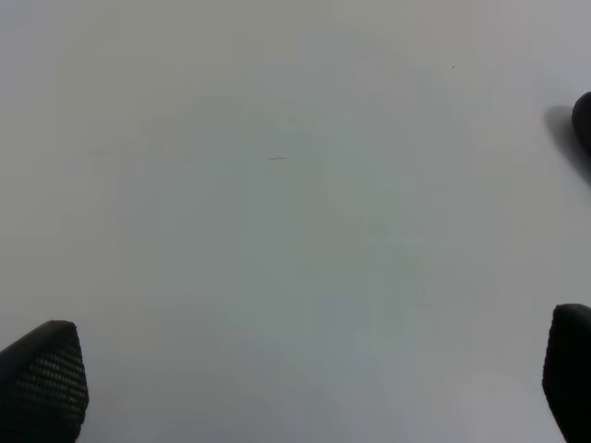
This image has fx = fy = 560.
Between the spot at (x=150, y=118) and the spot at (x=62, y=403), the lens is nearest to the spot at (x=62, y=403).
By my estimate, the spot at (x=124, y=192) is forty-two centimetres from the camera.
The distance between the lens and the spot at (x=440, y=72) is fifty-two centimetres.
The spot at (x=62, y=403) and the spot at (x=440, y=72) sit about forty-seven centimetres from each other.
Between the spot at (x=163, y=366) and the spot at (x=554, y=53), the one lying at greater depth is the spot at (x=554, y=53).
The segment joining the spot at (x=124, y=192) and the spot at (x=186, y=283) has a length of nine centimetres.
Going straight from the spot at (x=150, y=118) to the spot at (x=163, y=366) covers twenty-one centimetres.
